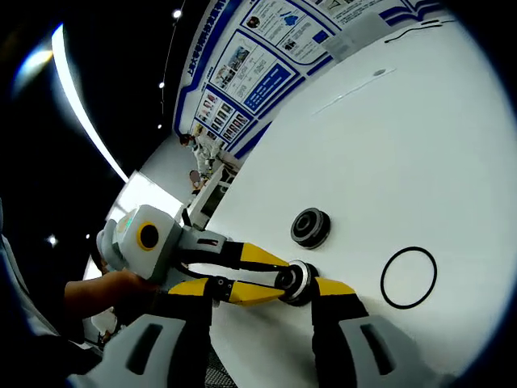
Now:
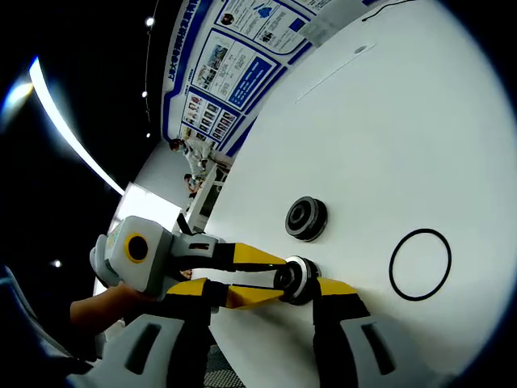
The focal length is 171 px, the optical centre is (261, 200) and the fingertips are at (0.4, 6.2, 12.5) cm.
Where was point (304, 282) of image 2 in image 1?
[304, 285]
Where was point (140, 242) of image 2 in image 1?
[152, 231]
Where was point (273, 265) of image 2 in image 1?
[277, 266]
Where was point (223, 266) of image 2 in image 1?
[229, 263]
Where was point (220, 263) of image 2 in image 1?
[227, 259]
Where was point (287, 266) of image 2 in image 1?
[289, 268]
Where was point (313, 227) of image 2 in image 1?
[316, 236]
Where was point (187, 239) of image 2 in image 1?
[196, 234]
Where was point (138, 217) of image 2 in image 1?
[151, 207]
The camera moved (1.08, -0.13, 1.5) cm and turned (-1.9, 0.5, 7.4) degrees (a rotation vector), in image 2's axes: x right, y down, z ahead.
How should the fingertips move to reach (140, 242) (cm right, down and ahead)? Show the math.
In image 1: (152, 231)
Lens distortion: too large to triangulate
Estimated depth ~ 13.3 cm
Right of the camera ~ -11.8 cm
Down from the camera ~ 4.1 cm
Offset = (right, down, depth) - fingertips = (-11.8, 4.1, 13.3) - (0.4, 6.2, 12.5) = (-12.2, -2.1, 0.8) cm
Would the fingertips close on that exact spot? no
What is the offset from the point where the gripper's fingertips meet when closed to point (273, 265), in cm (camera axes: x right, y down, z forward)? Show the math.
In image 1: (277, 266)
Lens distortion: too large to triangulate
Estimated depth ~ 13.8 cm
Right of the camera ~ 1.0 cm
Down from the camera ~ 5.5 cm
Offset = (right, down, depth) - fingertips = (1.0, 5.5, 13.8) - (0.4, 6.2, 12.5) = (0.6, -0.7, 1.3) cm
Would the fingertips close on that exact spot? maybe
